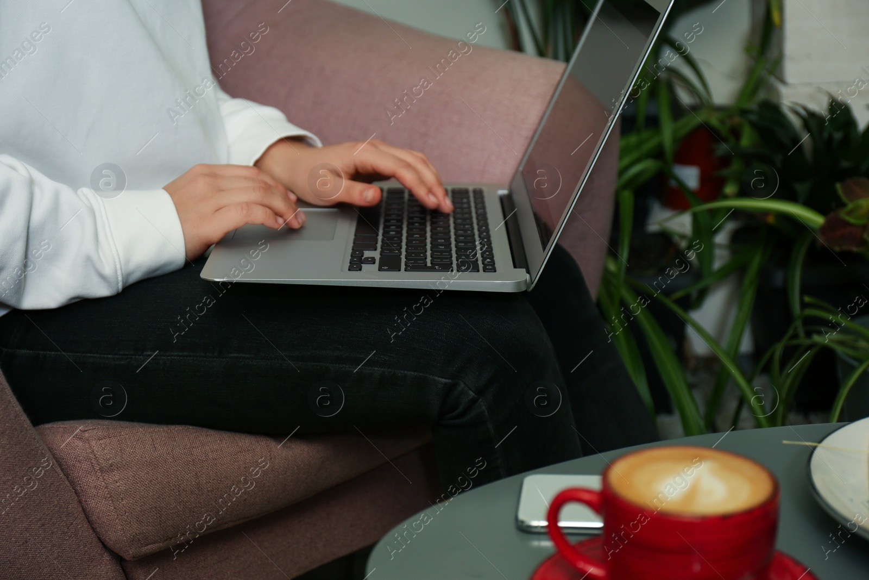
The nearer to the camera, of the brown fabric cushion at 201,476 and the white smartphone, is the white smartphone.
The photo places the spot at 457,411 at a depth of 106cm.
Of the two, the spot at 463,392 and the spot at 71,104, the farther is the spot at 71,104.
